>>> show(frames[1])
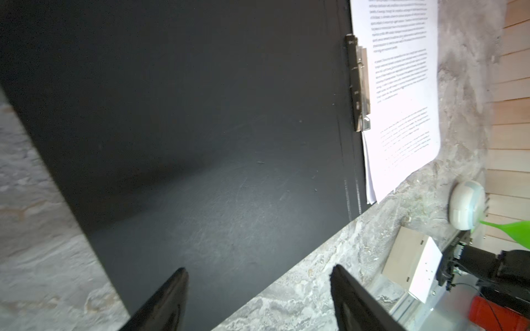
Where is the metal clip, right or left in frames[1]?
Right

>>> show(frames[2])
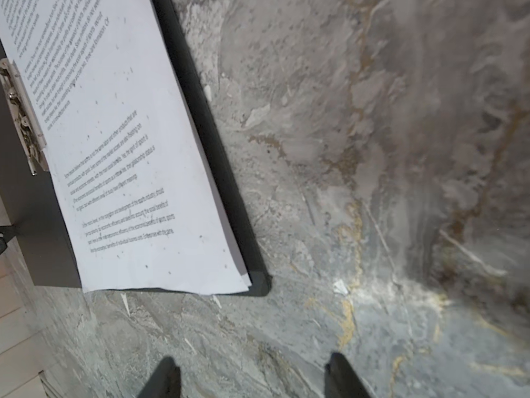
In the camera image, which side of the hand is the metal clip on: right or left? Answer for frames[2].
Left

